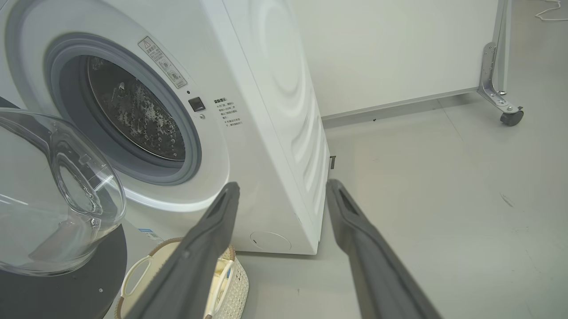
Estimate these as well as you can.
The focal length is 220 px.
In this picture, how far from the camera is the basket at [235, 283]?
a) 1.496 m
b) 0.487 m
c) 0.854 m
b) 0.487 m
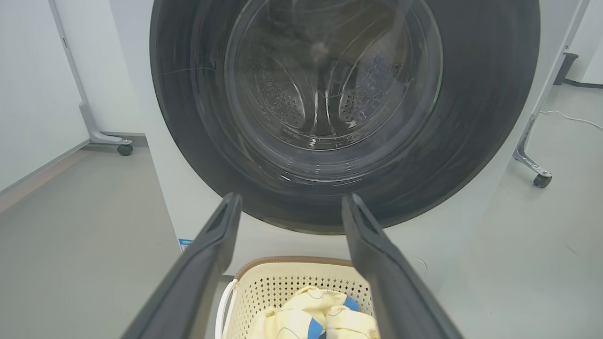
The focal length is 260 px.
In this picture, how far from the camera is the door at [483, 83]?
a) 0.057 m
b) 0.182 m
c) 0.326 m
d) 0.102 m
c) 0.326 m
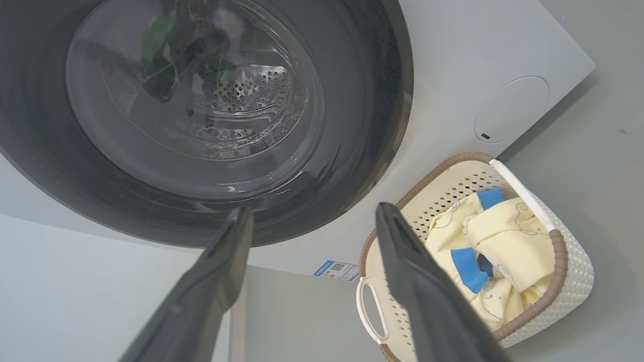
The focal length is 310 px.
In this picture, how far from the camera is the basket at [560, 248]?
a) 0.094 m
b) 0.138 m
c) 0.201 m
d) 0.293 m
d) 0.293 m
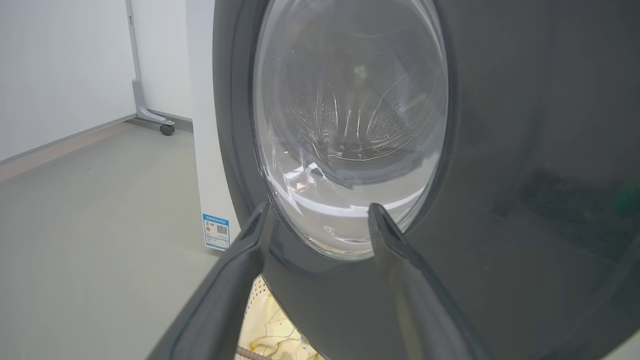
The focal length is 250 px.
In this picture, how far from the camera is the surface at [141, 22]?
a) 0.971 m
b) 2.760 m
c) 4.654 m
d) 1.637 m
a) 0.971 m
